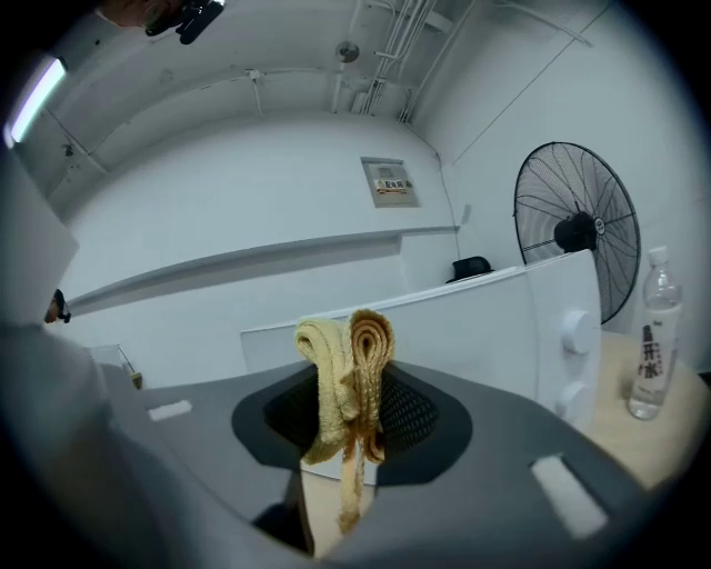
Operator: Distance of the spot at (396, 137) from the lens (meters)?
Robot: 1.47 m
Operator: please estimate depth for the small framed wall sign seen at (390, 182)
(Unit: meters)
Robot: 1.35 m
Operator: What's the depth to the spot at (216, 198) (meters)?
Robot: 0.95 m
